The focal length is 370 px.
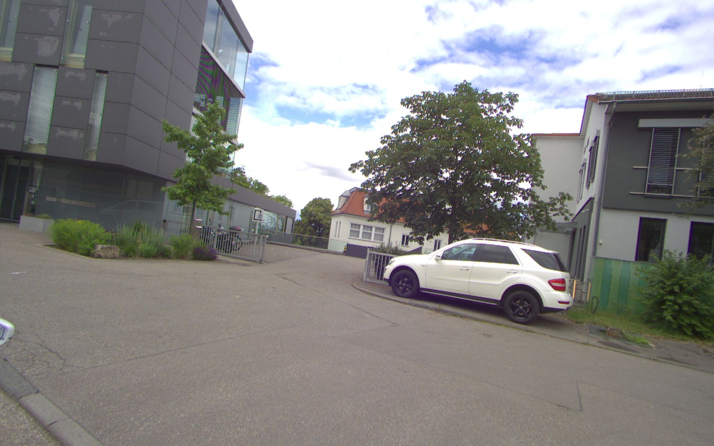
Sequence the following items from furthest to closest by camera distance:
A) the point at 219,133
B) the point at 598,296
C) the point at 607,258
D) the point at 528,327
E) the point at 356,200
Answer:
the point at 356,200, the point at 607,258, the point at 219,133, the point at 598,296, the point at 528,327

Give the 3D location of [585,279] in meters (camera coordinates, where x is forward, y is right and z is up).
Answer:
(14.46, 8.94, -1.76)

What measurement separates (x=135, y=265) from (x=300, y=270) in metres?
6.22

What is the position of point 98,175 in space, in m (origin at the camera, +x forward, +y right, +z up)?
(16.62, -11.78, 2.48)

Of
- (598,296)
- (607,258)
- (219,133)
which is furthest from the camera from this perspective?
(607,258)

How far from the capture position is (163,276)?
807 centimetres

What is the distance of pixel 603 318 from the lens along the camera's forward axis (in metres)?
10.1

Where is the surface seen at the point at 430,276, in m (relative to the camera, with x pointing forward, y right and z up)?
(9.44, 1.84, -1.08)

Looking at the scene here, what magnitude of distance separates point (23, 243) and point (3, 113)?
7.44m

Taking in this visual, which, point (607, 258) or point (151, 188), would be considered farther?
point (151, 188)

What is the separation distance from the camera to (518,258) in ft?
28.1

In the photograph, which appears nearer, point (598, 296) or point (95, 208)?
point (598, 296)

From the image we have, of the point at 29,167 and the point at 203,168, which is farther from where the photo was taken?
the point at 29,167

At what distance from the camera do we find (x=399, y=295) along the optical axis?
9.73 metres

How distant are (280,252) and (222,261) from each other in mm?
9434

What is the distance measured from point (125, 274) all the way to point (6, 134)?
1107 cm

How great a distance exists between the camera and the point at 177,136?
12.2 meters

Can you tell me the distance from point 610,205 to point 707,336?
614 cm

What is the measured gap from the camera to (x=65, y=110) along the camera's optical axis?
1341 cm

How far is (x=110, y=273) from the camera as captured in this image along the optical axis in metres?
7.48

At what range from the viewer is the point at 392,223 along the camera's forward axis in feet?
45.9

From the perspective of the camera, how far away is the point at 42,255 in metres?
8.57

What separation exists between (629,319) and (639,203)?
215 inches
